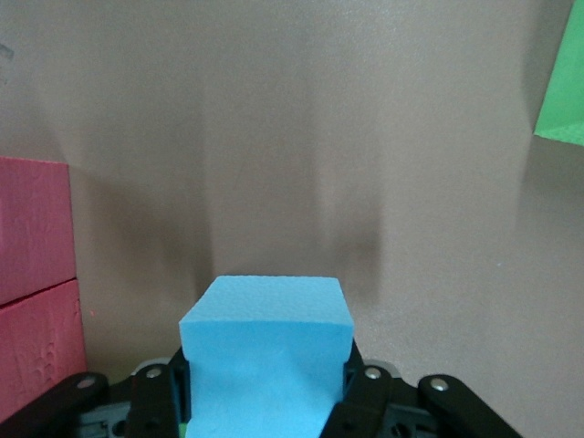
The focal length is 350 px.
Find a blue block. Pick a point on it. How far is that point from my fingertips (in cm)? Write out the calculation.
Where the fingertips would meet: pixel (272, 356), depth ≈ 16.4 cm
Blue block: pixel (266, 339), depth ≈ 12.0 cm
Forward = object depth - fingertip depth = 12.0 - 16.4 = -4.4 cm
Right of the fingertips ≈ 0.1 cm
Down from the fingertips ≈ -2.2 cm
Distance = sqrt(forward^2 + right^2 + down^2) = sqrt((-4.4)^2 + 0.1^2 + (-2.2)^2) = 4.9 cm
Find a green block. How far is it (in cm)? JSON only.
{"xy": [560, 122], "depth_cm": 15.0}
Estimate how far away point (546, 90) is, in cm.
16.3
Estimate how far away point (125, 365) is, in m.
0.185
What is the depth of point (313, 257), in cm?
17.5
